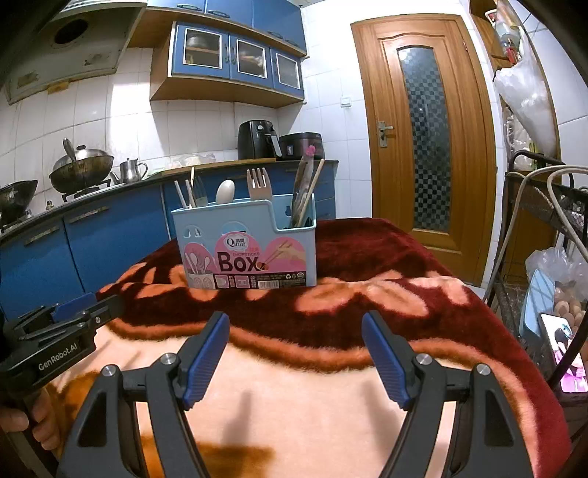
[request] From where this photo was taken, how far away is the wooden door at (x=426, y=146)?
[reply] 43.6 inches
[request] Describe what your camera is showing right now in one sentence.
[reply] A light blue box of utensils stands on a brown and cream fuzzy blanket in a kitchen with blue cabinets, white tiled walls and a wooden door, with black gripper fingers in the foreground.
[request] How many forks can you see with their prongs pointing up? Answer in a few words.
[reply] Just one fork.
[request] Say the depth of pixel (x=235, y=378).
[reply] 5.8 inches
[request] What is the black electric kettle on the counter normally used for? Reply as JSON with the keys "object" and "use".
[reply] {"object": "black electric kettle", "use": "boiling water"}
